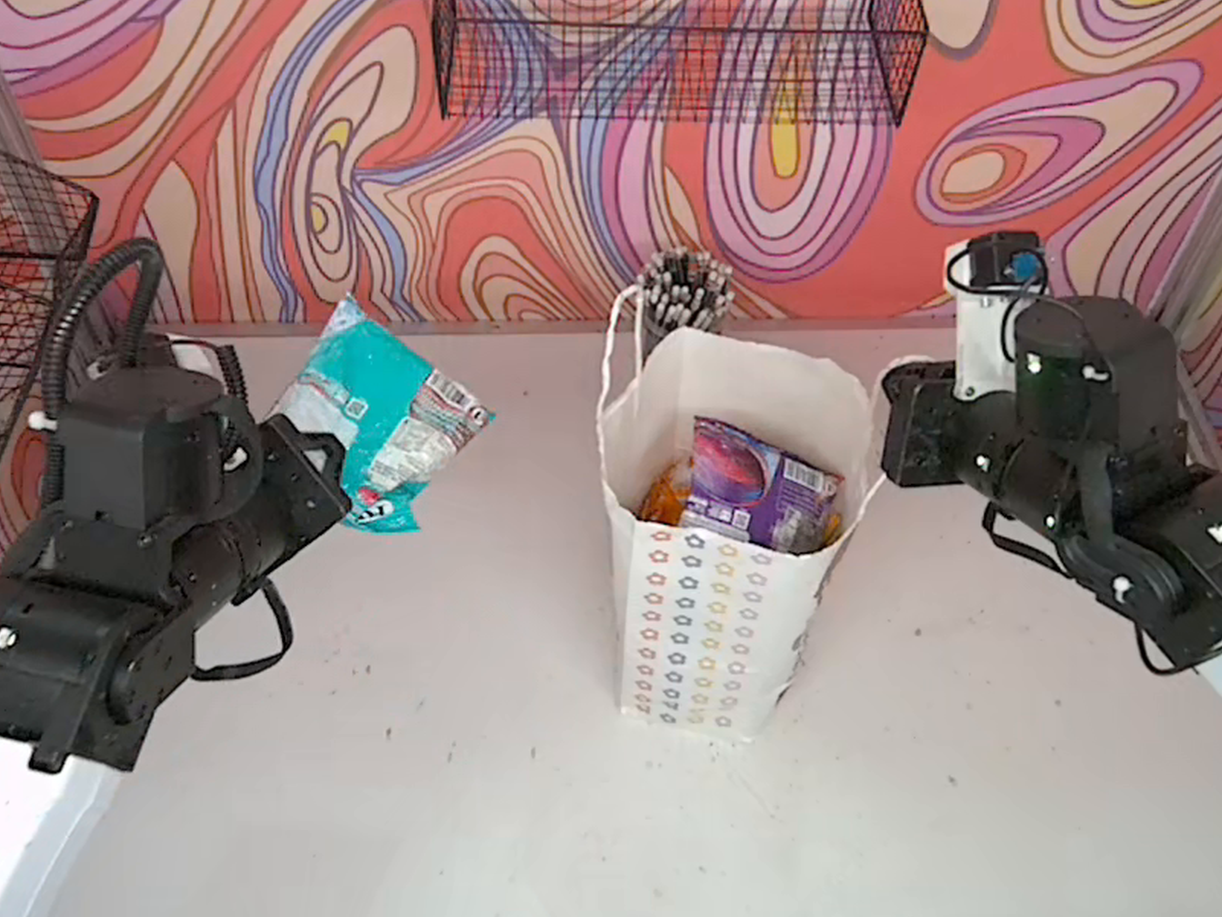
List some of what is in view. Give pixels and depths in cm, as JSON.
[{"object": "pencil cup with pencils", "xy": [684, 289], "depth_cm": 101.2}]
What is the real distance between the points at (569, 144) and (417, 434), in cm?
49.5
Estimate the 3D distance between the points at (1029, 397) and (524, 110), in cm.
68.3
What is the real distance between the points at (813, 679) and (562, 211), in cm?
54.0
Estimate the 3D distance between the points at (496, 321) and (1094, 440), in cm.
84.0
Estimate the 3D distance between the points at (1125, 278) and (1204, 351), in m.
0.116
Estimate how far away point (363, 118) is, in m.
1.084
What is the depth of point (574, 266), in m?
1.224
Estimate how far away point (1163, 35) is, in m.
1.030
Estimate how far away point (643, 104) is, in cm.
109.4
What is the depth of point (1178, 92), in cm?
107.7
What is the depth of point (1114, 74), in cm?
105.4
